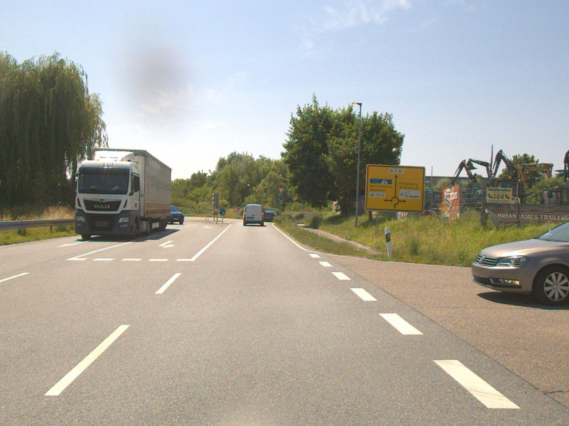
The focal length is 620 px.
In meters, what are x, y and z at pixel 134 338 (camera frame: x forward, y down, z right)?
(7.22, 1.39, -1.74)

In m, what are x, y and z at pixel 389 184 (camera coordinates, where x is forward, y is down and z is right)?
(34.36, -1.49, 5.76)

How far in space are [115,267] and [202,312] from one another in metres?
6.45

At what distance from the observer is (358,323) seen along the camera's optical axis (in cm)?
829

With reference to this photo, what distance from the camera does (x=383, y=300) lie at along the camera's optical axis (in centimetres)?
1037

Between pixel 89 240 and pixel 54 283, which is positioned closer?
pixel 54 283

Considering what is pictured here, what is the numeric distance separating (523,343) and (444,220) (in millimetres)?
21617

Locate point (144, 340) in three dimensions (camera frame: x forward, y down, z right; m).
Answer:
(7.13, 1.39, -1.60)

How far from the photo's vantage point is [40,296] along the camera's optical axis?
10.3m

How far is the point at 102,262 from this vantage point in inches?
637

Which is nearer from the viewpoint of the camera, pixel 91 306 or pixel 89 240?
pixel 91 306

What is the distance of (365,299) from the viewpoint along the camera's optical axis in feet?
34.1

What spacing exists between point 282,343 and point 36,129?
158 feet

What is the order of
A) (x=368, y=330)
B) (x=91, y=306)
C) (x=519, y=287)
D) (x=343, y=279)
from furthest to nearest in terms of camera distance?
(x=343, y=279) → (x=519, y=287) → (x=91, y=306) → (x=368, y=330)

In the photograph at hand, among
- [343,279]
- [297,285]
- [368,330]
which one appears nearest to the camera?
[368,330]

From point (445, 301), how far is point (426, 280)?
269 cm

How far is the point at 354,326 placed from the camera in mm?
8130

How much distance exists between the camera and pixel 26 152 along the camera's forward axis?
49.2 metres

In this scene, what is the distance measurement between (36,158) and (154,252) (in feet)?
113

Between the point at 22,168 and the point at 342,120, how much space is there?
27.7 metres

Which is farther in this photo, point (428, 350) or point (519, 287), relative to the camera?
point (519, 287)

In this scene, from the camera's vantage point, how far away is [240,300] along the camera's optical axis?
10.2m

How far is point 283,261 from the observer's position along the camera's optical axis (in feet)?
57.0
